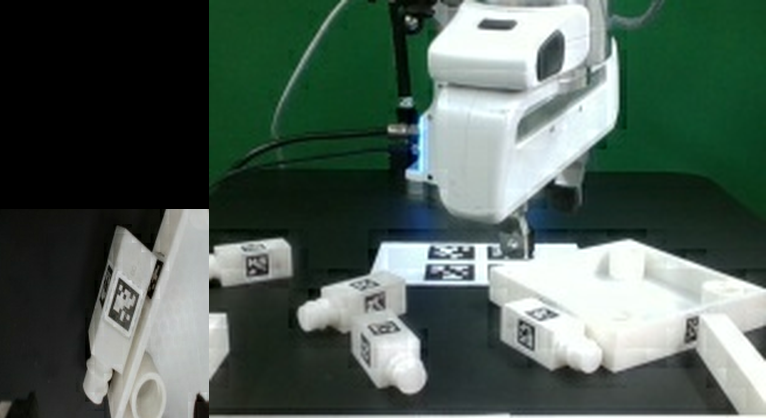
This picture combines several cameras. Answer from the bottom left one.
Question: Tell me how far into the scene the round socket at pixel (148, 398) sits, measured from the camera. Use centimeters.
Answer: Roughly 17.9 cm.

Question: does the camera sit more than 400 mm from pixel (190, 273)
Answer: No.

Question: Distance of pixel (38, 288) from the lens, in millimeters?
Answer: Roughly 165 mm.

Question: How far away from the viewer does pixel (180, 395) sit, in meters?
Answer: Roughly 0.205 m.

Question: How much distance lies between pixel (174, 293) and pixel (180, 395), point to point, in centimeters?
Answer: Roughly 6.7 cm.

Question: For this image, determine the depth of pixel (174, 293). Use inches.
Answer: Roughly 7.3 in.

